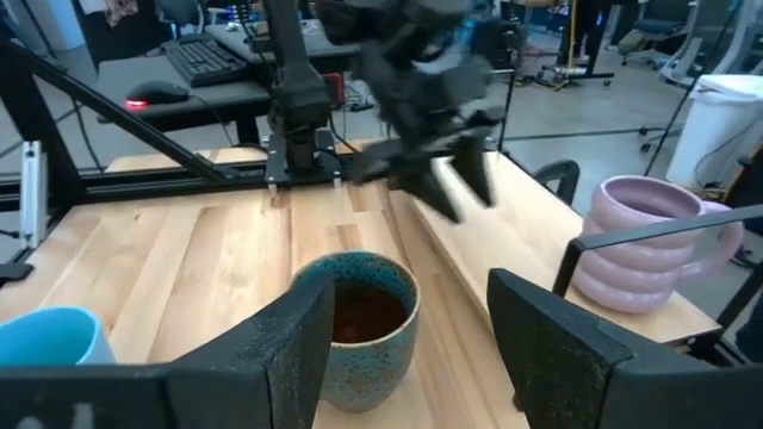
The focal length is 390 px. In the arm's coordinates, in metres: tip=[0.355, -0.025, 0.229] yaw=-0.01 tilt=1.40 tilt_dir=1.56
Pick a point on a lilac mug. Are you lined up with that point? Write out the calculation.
Lilac mug: pixel (628, 273)
Where the gripper would land if lowered vertically: below the picture
Gap right in the picture ≈ 0.206 m
Gap up in the picture ≈ 0.174 m
Picture right, in the arm's axes = (cos(yaw), sin(yaw)) = (cos(-0.01), sin(-0.01)) = (1.000, -0.010)
Picture up, in the arm's axes = (-sin(yaw), cos(yaw)) = (0.010, 1.000)
Move = gap right × picture right + gap up × picture up = 0.206 × (1.000, -0.010) + 0.174 × (0.010, 1.000) = (0.208, 0.172) m
Target = tip + move = (0.355, -0.025) + (0.208, 0.172) = (0.563, 0.147) m
Length of the move = √(0.208² + 0.172²) = 0.270 m
Lined up (within 0.02 m)? 0.270 ≥ 0.02, so no
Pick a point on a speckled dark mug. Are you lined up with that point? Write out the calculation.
Speckled dark mug: pixel (366, 368)
Where the gripper would land if lowered vertically: below the picture
Gap right in the picture ≈ -0.017 m
Gap up in the picture ≈ 0.087 m
Picture right, in the arm's axes = (cos(yaw), sin(yaw)) = (cos(-0.01), sin(-0.01)) = (1.000, -0.010)
Picture up, in the arm's axes = (-sin(yaw), cos(yaw)) = (0.010, 1.000)
Move = gap right × picture right + gap up × picture up = -0.017 × (1.000, -0.010) + 0.087 × (0.010, 1.000) = (-0.016, 0.087) m
Target = tip + move = (0.355, -0.025) + (-0.016, 0.087) = (0.339, 0.062) m
Length of the move = √((-0.016)² + 0.087²) = 0.088 m
Lined up (within 0.02 m)? 0.088 ≥ 0.02, so no
